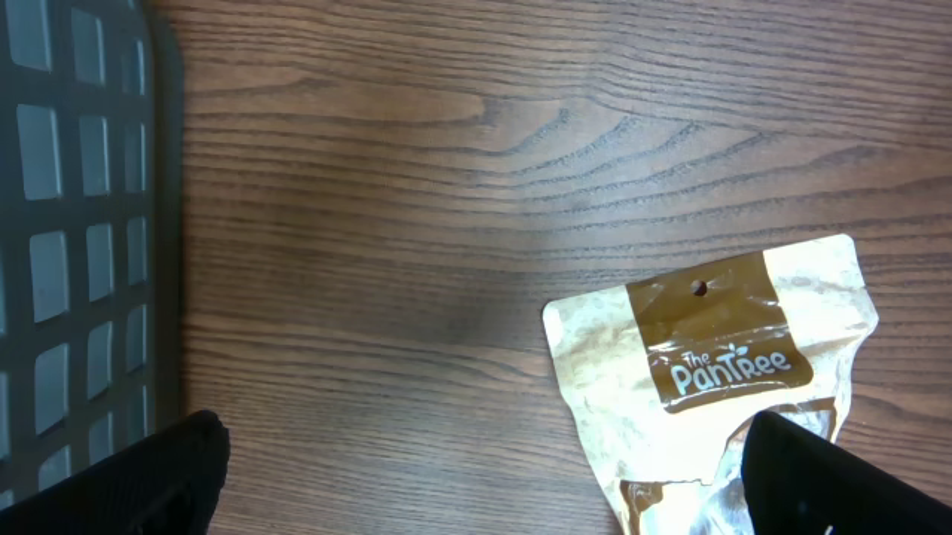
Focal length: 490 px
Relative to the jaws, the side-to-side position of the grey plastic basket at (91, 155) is 127 mm left.
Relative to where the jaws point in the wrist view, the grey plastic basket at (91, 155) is 37 mm up.
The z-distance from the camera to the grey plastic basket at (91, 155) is 157 mm.
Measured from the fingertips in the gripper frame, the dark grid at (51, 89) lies 123 mm left, 58 mm up and 76 mm forward.
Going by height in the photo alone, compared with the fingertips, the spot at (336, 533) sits lower.
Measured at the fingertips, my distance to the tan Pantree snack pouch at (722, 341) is 200 mm.
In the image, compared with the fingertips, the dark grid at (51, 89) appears higher.
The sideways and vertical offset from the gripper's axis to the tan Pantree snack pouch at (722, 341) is 127 mm right and 71 mm down.
